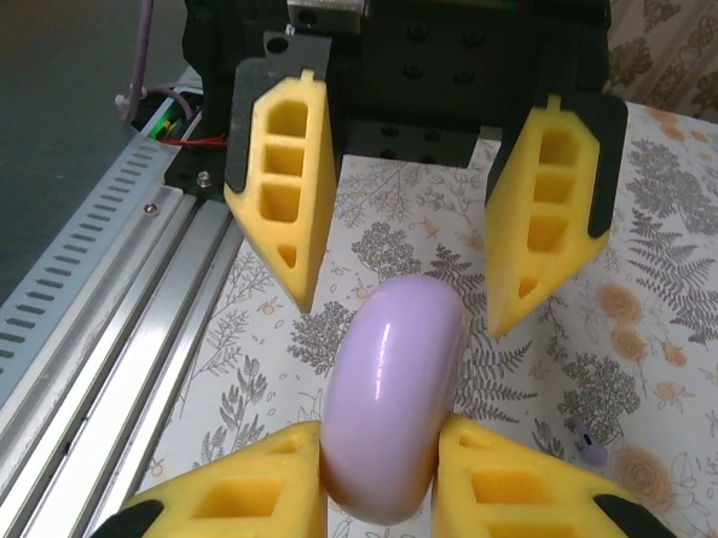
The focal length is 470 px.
1. Straight-line distance, the point at [131, 356] to the point at [643, 248], in cm? Answer in JSON.
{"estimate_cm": 45.2}
2. Straight-line distance, the point at [673, 393] to the point at [103, 79], in cm? Answer in JSON.
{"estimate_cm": 59.0}
3. Straight-line distance, the point at [15, 372] to the point at [594, 279], in cm? Answer in JSON.
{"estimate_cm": 43.8}
